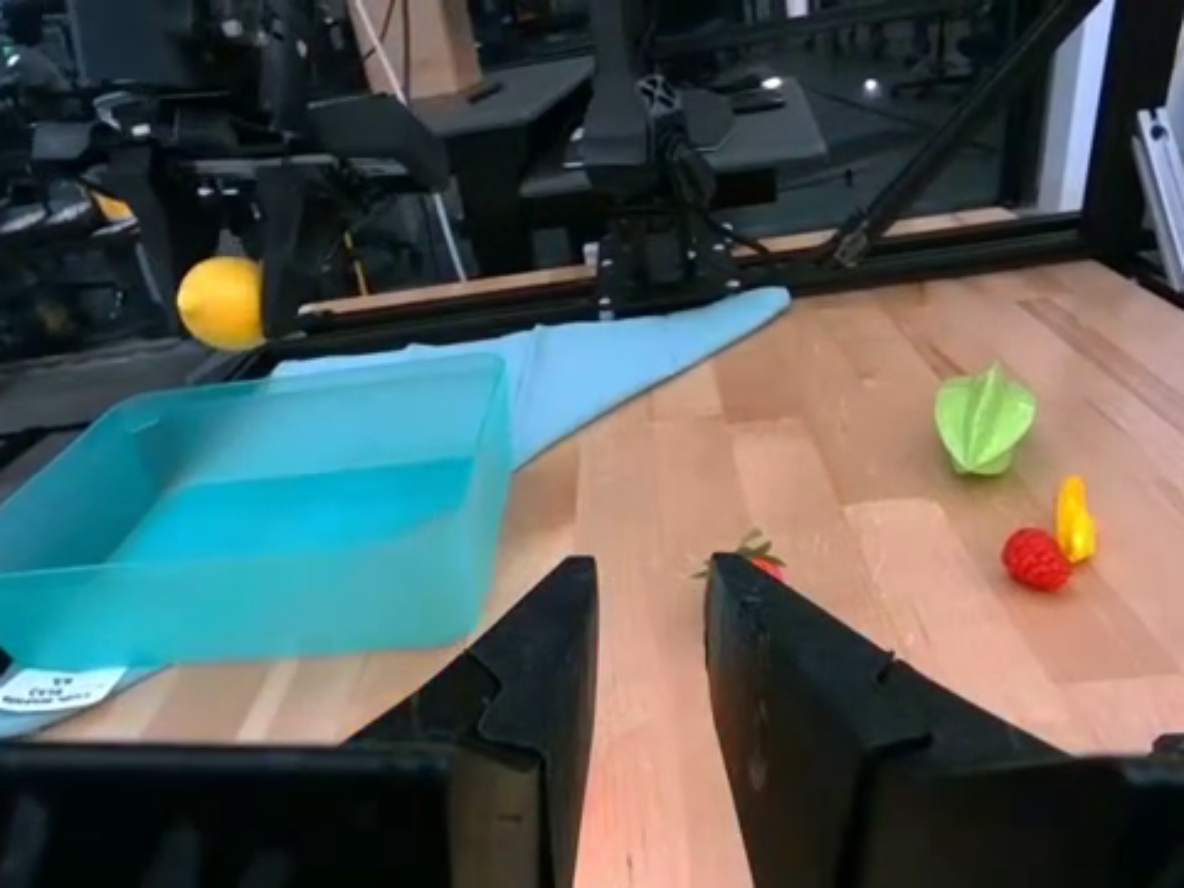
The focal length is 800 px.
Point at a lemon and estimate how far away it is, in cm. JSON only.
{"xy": [220, 287], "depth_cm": 35.4}
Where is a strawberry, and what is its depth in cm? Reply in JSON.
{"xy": [1037, 566], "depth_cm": 33.1}
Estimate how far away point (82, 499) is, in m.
0.45
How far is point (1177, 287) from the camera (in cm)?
56.2
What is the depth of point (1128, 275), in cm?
61.2
